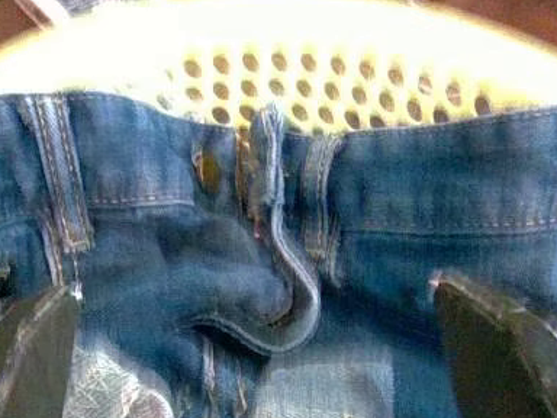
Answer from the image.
Depth of the spot at pixel (197, 92) from the viewer?
23.9 centimeters
What distance is the spot at pixel (337, 299) from the camera at?
23.3 centimeters
Distance of the spot at pixel (418, 176) from the lens?
22.2 centimeters
What's the depth of the spot at pixel (483, 70) in this frame?
23.6 centimeters
Compute the depth of the spot at pixel (195, 189) in camera coordinates.
22.5 centimeters
Between the spot at pixel (195, 189) and the spot at pixel (103, 261), how far is it?
4.8 centimeters
How far off is the spot at pixel (103, 261) from whoever took this picture?
19.4 centimeters
